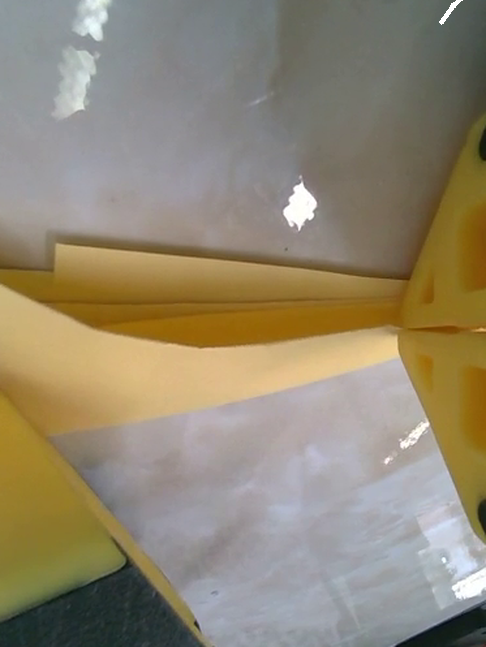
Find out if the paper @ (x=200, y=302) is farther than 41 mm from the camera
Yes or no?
yes
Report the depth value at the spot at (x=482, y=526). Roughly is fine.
I'd estimate 63 mm.
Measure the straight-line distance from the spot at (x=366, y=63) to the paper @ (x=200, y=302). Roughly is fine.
About 42 mm apart.
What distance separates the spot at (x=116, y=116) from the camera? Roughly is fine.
It's 62 mm away.
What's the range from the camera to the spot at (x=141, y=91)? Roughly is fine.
Approximately 61 mm.
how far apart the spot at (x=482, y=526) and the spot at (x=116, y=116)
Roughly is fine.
Close to 68 mm.
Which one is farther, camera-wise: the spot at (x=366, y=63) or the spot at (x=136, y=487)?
Probably the spot at (x=136, y=487).
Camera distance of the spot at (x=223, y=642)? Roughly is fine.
Maybe 248 mm.
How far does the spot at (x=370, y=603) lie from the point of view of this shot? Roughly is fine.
Close to 241 mm.
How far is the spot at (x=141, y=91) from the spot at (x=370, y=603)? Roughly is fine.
Somewhere around 252 mm.
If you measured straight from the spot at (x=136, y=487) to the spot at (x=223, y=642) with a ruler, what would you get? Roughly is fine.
It's about 169 mm.
